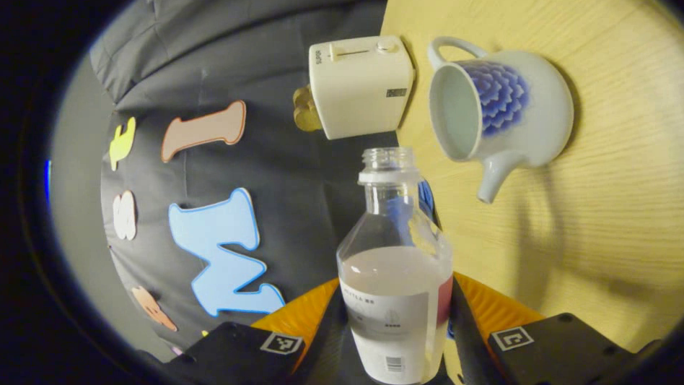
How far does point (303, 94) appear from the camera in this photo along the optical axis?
1.282 ft

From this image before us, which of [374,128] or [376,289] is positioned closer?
[376,289]

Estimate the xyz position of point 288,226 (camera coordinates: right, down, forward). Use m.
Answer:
(-0.127, 0.091, 0.532)

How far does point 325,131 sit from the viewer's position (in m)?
0.43

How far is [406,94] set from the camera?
13.23 inches

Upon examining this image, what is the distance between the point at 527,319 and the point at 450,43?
20.0 cm

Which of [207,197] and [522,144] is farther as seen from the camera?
[207,197]

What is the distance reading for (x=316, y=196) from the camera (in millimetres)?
537

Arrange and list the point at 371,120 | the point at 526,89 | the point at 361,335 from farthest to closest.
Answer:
1. the point at 371,120
2. the point at 361,335
3. the point at 526,89

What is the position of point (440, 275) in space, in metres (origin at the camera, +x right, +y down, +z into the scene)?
(0.043, 0.045, 0.093)

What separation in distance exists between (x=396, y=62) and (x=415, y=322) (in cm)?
35.2

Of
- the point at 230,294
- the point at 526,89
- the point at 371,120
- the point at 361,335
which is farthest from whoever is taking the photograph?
the point at 230,294

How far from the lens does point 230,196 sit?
1.788 ft

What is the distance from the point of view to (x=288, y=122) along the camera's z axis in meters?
0.56

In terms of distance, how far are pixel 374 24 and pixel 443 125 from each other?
673 millimetres

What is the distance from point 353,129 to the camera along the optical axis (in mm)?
445

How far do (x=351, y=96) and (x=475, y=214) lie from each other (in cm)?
26.0

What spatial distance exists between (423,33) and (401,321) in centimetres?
36.1

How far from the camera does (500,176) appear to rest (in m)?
0.09

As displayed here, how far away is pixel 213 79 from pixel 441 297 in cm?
85.5

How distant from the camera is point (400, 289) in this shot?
91mm

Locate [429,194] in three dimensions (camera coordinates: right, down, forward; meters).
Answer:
(0.155, 0.006, 0.389)

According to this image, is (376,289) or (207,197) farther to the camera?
(207,197)
